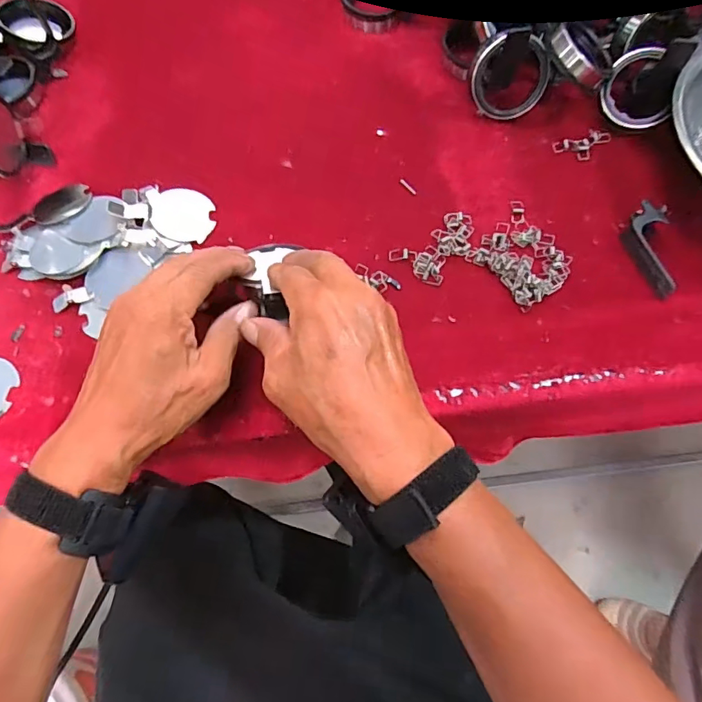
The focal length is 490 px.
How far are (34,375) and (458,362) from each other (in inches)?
12.70

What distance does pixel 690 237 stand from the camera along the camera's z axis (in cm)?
40.6

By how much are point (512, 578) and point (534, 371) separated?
17.8cm

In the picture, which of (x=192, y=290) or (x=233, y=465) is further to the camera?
(x=233, y=465)

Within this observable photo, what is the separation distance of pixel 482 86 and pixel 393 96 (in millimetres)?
90

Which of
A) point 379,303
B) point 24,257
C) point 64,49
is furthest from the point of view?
point 64,49

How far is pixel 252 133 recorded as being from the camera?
18.63 inches

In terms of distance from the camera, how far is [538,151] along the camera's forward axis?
17.95 inches

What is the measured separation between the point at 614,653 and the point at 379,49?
0.55 m

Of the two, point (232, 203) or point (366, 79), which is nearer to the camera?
point (232, 203)

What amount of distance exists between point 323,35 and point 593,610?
0.57 metres

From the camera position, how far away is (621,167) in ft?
1.46

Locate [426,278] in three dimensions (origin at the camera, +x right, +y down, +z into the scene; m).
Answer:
(0.062, -0.059, 0.403)

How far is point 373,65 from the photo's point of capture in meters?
0.51

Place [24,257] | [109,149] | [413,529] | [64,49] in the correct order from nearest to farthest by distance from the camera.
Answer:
[413,529] < [24,257] < [109,149] < [64,49]

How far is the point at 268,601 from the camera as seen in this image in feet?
1.45

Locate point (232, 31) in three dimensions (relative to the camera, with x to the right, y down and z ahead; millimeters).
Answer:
(-129, -348, 535)

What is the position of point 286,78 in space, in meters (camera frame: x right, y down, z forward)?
(-0.065, -0.278, 0.501)

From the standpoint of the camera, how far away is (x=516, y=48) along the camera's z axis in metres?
0.44

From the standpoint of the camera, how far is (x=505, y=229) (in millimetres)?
420

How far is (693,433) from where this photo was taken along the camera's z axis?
108.1 cm

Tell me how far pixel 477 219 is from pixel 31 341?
37.6 centimetres
